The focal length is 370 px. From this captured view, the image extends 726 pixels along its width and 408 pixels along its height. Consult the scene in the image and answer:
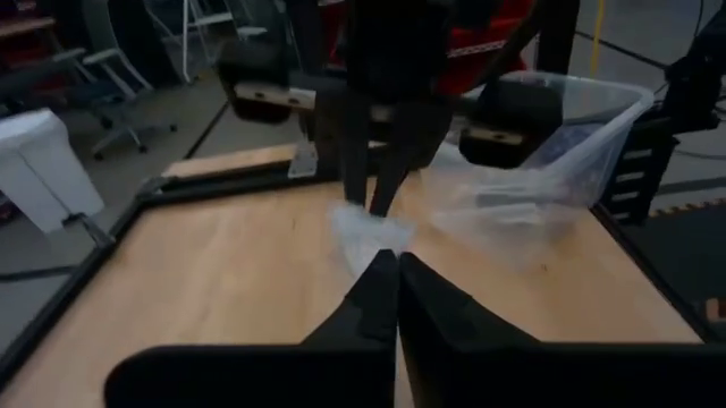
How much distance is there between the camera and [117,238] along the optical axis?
606 millimetres

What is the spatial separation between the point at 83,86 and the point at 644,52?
4.611 m

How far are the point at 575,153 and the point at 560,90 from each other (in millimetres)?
195

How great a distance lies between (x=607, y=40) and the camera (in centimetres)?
337.4

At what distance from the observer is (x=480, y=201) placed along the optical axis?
1.426ft

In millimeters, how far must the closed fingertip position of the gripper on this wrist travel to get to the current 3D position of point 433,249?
382

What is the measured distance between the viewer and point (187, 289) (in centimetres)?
49.5

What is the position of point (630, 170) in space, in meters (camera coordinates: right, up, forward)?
(0.463, 0.064, 0.635)

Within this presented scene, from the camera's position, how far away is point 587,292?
0.392 meters

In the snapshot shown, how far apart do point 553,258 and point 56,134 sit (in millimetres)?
2607

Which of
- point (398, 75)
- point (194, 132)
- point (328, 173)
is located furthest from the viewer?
point (194, 132)

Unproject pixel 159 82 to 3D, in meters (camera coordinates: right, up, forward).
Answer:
(-2.412, 1.468, 4.262)

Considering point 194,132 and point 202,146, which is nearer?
point 202,146

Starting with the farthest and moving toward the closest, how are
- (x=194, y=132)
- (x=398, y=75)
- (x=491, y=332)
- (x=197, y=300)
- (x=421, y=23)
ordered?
(x=194, y=132)
(x=197, y=300)
(x=398, y=75)
(x=421, y=23)
(x=491, y=332)

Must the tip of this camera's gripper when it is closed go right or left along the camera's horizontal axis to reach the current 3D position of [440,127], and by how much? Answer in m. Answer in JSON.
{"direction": "right", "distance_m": 0.029}

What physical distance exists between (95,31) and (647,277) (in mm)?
3729

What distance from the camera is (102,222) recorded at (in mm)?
2239

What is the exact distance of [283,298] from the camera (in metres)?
0.455

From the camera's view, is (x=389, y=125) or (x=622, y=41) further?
(x=622, y=41)

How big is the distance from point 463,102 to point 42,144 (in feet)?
8.599

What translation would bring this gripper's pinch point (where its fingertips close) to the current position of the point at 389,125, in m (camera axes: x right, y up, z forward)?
(0.004, 0.066, 0.102)

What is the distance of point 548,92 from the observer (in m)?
0.197

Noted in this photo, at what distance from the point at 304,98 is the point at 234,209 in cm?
47.5

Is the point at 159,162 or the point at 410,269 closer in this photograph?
the point at 410,269

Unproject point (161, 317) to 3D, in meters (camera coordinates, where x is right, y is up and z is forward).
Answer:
(-0.257, -0.140, 0.460)

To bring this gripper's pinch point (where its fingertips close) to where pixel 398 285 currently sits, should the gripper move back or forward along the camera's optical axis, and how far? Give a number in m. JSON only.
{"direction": "back", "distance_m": 0.024}

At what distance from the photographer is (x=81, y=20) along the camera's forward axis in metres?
3.163
